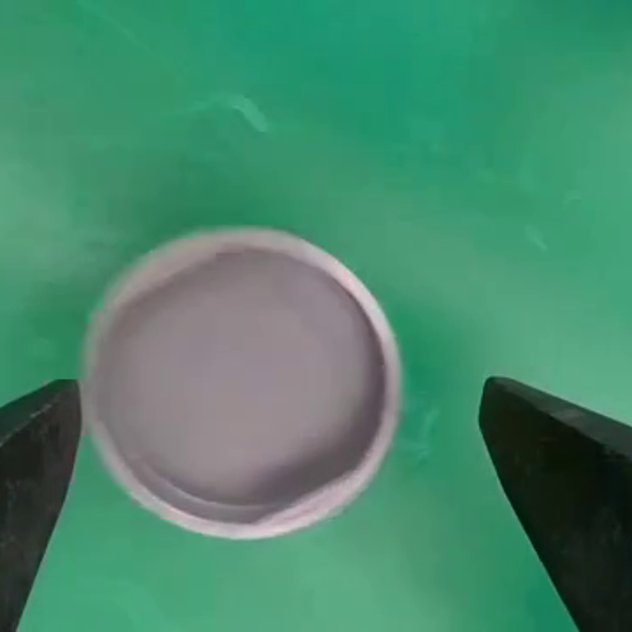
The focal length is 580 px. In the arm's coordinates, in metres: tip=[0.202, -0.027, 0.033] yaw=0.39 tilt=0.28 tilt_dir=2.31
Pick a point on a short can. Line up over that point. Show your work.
Short can: pixel (243, 380)
Where the gripper would land: (296, 382)
Error right in the image ≈ -0.012 m
Error up in the image ≈ 0.000 m
Image right, in the arm's axes = (cos(yaw), sin(yaw)) = (cos(0.39), sin(0.39)) = (0.925, 0.380)
Image up, in the arm's axes = (-sin(yaw), cos(yaw)) = (-0.380, 0.925)
Move = error right × image right + error up × image up = -0.012 × (0.925, 0.380) + 0.000 × (-0.380, 0.925) = (-0.011, -0.005) m
Goal = tip + move = (0.202, -0.027) + (-0.011, -0.005) = (0.191, -0.032) m
Length of the move = √((-0.011)² + (-0.005)²) = 0.012 m
Lined up before moving (within 0.02 m)? 0.012 < 0.02, so yes
